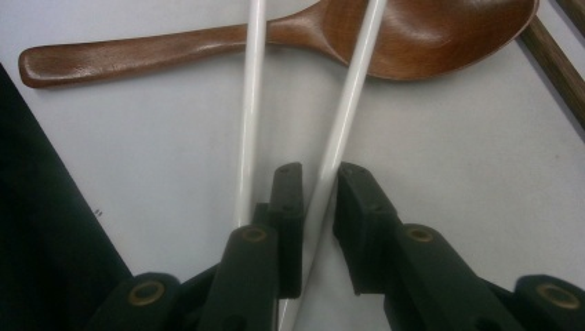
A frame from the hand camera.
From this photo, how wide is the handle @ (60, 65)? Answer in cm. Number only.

1.3

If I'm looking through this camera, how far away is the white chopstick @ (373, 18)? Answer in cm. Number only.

9.7

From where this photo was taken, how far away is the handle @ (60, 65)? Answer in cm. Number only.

11.5

